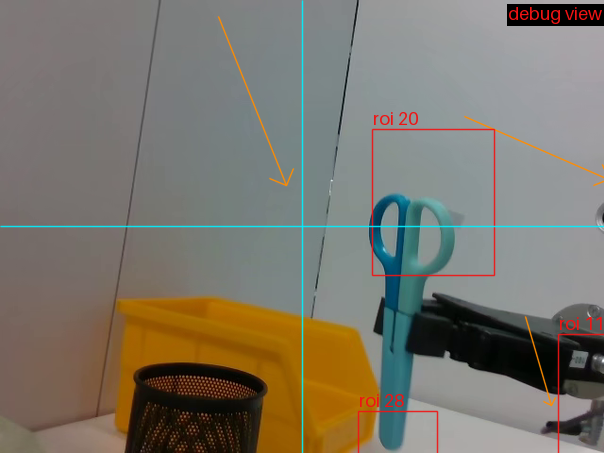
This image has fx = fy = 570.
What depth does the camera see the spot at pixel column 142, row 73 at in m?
0.570
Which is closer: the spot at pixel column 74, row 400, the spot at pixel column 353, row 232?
spot at pixel column 74, row 400
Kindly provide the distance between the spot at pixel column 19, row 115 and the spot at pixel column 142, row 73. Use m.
0.139
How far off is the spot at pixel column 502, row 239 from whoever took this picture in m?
0.796
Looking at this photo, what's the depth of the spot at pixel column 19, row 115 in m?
0.468
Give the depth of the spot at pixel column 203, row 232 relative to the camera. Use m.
0.672
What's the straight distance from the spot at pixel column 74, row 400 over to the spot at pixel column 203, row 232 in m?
0.225
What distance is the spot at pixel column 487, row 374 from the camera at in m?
0.790
